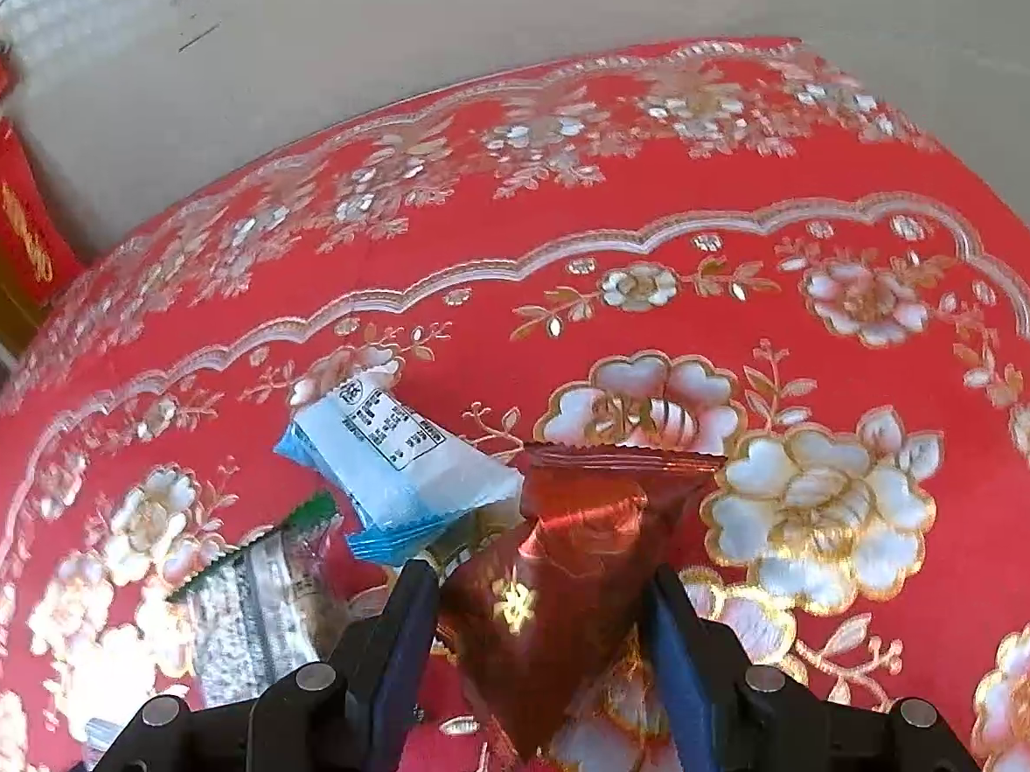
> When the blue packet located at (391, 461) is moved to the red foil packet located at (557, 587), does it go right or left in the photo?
right
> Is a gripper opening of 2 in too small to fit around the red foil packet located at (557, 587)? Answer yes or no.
no
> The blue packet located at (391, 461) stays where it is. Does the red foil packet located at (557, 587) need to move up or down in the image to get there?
up
